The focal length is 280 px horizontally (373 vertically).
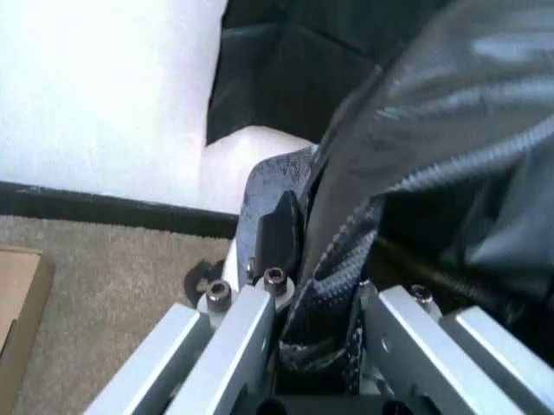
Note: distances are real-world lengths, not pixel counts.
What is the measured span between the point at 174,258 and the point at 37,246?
0.194m

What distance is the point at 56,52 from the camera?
0.295m

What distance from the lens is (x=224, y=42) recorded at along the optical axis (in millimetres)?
271

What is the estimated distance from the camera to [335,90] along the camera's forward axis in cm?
35.5

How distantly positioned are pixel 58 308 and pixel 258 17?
39.2cm

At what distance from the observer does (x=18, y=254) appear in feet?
1.135

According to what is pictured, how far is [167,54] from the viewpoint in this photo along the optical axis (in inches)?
12.39

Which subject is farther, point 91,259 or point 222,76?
point 91,259

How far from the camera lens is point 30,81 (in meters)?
0.308

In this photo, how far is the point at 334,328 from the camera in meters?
0.088

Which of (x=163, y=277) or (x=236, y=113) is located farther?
(x=163, y=277)

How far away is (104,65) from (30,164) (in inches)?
6.72

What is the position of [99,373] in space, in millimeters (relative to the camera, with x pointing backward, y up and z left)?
(-368, -164, 234)

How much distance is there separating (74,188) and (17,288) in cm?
12.7

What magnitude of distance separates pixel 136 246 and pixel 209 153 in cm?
18.0

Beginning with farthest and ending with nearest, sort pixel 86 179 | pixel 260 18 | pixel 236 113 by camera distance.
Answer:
pixel 86 179 > pixel 236 113 > pixel 260 18

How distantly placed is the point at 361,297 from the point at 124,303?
1.395 ft

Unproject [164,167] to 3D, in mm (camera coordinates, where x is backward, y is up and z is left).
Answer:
(-416, 47, 167)

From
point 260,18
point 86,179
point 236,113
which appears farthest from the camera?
point 86,179

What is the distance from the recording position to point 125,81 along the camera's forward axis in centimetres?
32.6

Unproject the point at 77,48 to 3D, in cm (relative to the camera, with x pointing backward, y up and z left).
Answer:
(-29.6, 13.0, 21.3)

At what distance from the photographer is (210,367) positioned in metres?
0.065

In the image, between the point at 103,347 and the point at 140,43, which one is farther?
the point at 103,347
